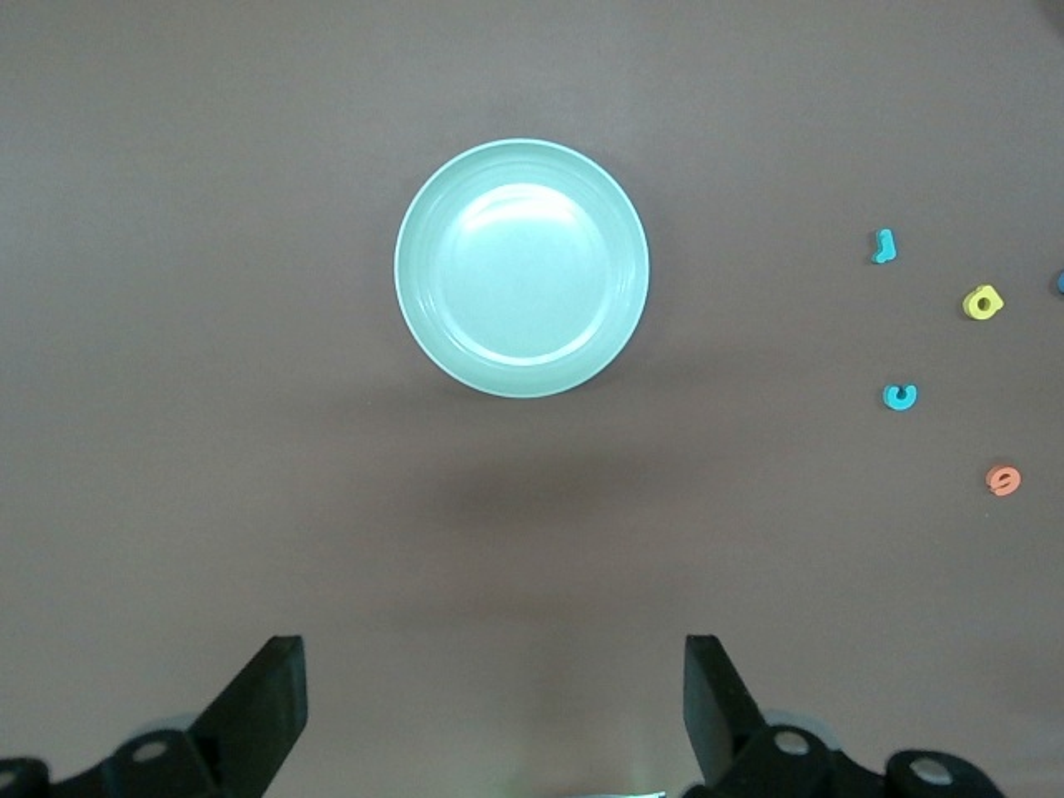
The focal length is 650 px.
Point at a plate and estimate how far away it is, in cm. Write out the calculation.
Location: (522, 258)
Edges: (521, 140), (521, 396)
Apparent span = 396 - 140 = 256 px
Physical span ≈ 19.6 cm
Distance from the camera = focal length · physical span / apparent span = 650 · 19.6 / 256 = 49.8 cm
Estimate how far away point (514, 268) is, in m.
0.516
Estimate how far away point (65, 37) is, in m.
0.478
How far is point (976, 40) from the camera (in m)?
0.481
